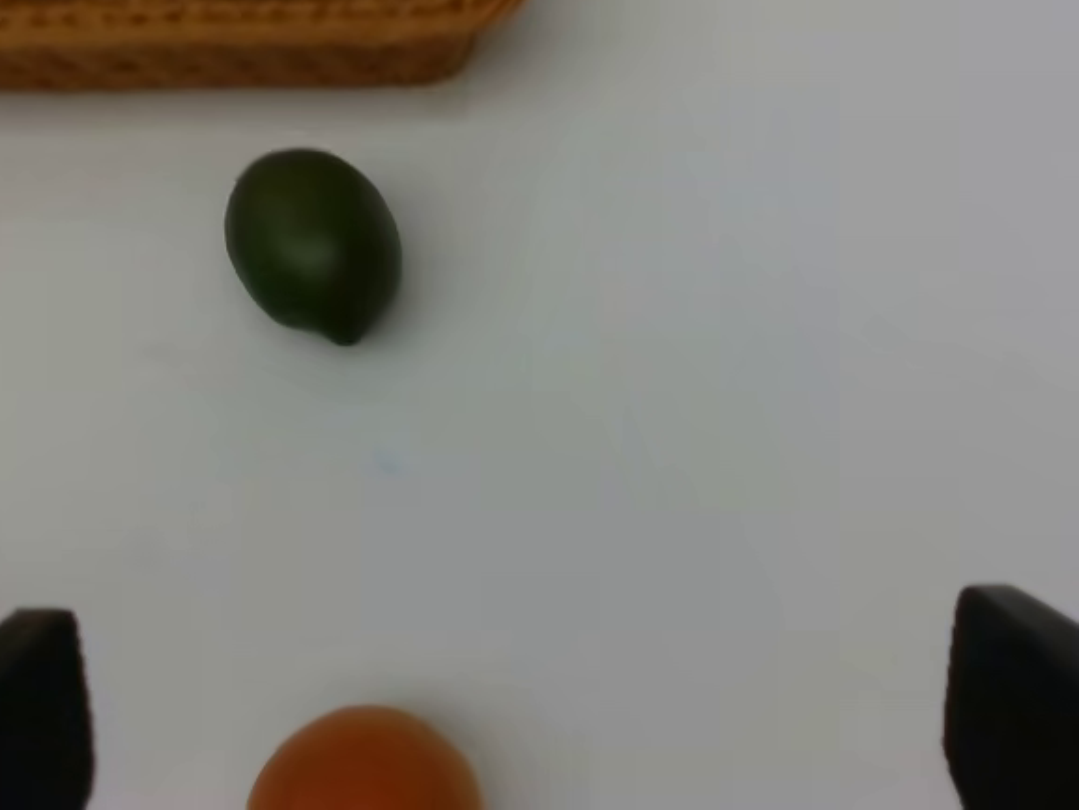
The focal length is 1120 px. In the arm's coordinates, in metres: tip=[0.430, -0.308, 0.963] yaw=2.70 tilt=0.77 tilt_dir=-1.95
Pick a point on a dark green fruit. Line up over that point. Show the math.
Dark green fruit: at (315, 244)
Where the gripper would land: (541, 766)
Gap right in the picture: about -0.074 m
Gap up in the picture: about 0.168 m
Picture right, in the arm's axes = (cos(yaw), sin(yaw)) = (cos(2.70), sin(2.70)) = (-0.904, 0.427)
Picture up, in the arm's axes = (-sin(yaw), cos(yaw)) = (-0.427, -0.904)
Move = gap right * picture right + gap up * picture up = -0.074 * (-0.904, 0.427) + 0.168 * (-0.427, -0.904) = (-0.005, -0.183) m
Target = tip + move = (0.430, -0.308) + (-0.005, -0.183) = (0.425, -0.491) m
Length of the move = sqrt((-0.005)^2 + (-0.183)^2) = 0.183 m
Lined up before moving (within 0.02 m)? 0.183 >= 0.02, so no
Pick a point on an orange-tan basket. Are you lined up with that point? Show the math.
Orange-tan basket: at (221, 49)
Where the gripper would land: (541, 766)
Gap right in the picture: about -0.121 m
Gap up in the picture: about 0.269 m
Picture right, in the arm's axes = (cos(yaw), sin(yaw)) = (cos(2.70), sin(2.70)) = (-0.904, 0.427)
Picture up, in the arm's axes = (-sin(yaw), cos(yaw)) = (-0.427, -0.904)
Move = gap right * picture right + gap up * picture up = -0.121 * (-0.904, 0.427) + 0.269 * (-0.427, -0.904) = (-0.005, -0.295) m
Target = tip + move = (0.430, -0.308) + (-0.005, -0.295) = (0.425, -0.603) m
Length of the move = sqrt((-0.005)^2 + (-0.295)^2) = 0.295 m
Lined up (within 0.02 m)? 0.295 >= 0.02, so no
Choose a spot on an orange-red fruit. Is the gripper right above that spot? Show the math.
Orange-red fruit: at (365, 767)
Where the gripper would land: (541, 766)
Gap right in the picture: about -0.049 m
Gap up in the picture: about -0.002 m
Picture right, in the arm's axes = (cos(yaw), sin(yaw)) = (cos(2.70), sin(2.70)) = (-0.904, 0.427)
Picture up, in the arm's axes = (-sin(yaw), cos(yaw)) = (-0.427, -0.904)
Move = gap right * picture right + gap up * picture up = -0.049 * (-0.904, 0.427) + (-0.002) * (-0.427, -0.904) = (0.045, -0.019) m
Target = tip + move = (0.430, -0.308) + (0.045, -0.019) = (0.475, -0.327) m
Length of the move = sqrt(0.045^2 + (-0.019)^2) = 0.049 m
Lined up (within 0.02 m)? 0.049 >= 0.02, so no
